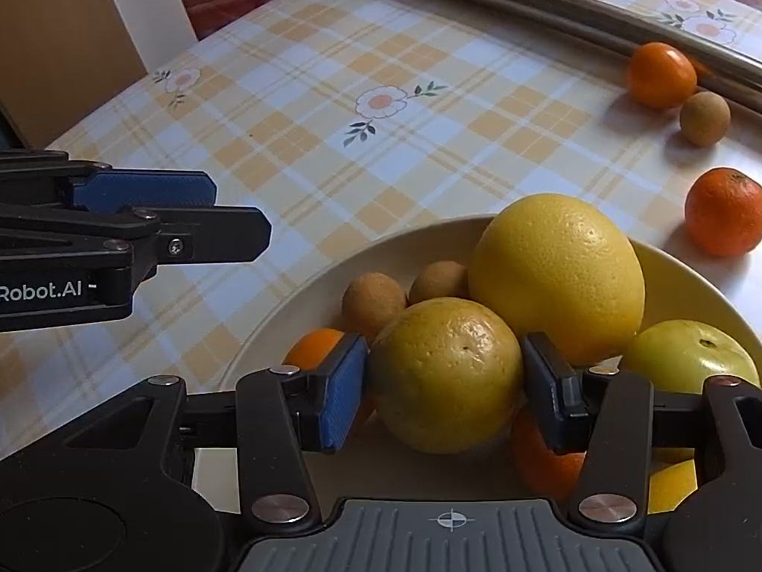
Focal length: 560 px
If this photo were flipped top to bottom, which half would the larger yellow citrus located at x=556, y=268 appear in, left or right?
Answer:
Right
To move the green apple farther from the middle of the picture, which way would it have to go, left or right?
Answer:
Right
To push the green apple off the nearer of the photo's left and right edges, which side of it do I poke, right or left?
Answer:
Left
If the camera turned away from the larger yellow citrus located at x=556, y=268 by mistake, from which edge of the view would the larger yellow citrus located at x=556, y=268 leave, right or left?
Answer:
Right
